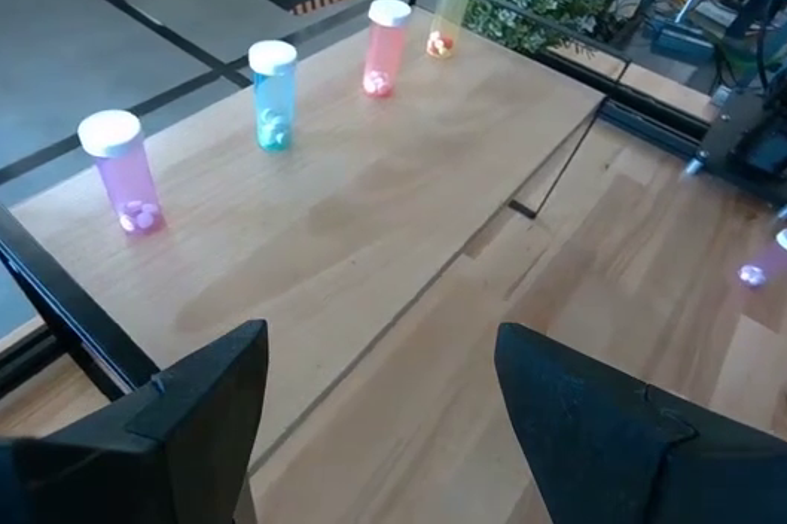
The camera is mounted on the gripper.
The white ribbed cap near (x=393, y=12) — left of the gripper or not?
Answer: no
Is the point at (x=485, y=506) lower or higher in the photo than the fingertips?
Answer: lower
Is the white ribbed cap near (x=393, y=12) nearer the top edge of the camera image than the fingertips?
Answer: yes
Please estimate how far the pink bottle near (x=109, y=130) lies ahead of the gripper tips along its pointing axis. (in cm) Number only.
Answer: 12.5
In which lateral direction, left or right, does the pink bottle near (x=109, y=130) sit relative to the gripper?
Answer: left
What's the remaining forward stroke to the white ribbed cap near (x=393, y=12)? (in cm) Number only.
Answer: 26.0
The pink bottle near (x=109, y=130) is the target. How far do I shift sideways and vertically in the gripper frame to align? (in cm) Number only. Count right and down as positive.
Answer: [-11.8, -3.7]
